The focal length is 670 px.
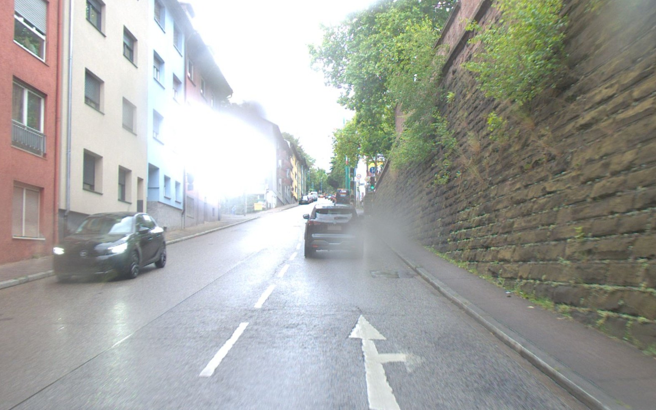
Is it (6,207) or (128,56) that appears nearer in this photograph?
(6,207)

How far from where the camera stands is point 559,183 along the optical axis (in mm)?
10626

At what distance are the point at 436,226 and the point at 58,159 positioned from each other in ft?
40.0

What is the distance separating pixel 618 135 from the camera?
8.71 metres

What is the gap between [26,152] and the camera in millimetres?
19158

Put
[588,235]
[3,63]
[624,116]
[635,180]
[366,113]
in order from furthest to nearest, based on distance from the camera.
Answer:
1. [366,113]
2. [3,63]
3. [588,235]
4. [624,116]
5. [635,180]

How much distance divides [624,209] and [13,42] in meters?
16.7

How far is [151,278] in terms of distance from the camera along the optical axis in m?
14.9

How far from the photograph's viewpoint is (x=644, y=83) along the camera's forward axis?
822 cm

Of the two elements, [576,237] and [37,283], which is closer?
[576,237]

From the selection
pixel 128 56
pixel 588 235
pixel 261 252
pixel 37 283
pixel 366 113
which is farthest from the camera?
pixel 366 113

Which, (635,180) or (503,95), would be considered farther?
(503,95)

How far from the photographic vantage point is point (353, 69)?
146 feet

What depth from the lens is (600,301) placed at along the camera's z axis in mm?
8340

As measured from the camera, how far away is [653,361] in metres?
6.35

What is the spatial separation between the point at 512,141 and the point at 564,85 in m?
3.01

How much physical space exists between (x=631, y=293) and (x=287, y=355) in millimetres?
3923

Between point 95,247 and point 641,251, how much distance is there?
1150cm

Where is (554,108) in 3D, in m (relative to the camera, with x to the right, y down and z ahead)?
(3.98, -1.62, 11.72)

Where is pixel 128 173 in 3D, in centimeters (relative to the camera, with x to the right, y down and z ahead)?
(-839, -127, 2862)

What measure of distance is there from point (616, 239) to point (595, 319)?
3.27ft

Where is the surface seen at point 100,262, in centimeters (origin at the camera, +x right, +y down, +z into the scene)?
(-502, 121, 1500)

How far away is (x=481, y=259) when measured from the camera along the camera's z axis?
15043 mm
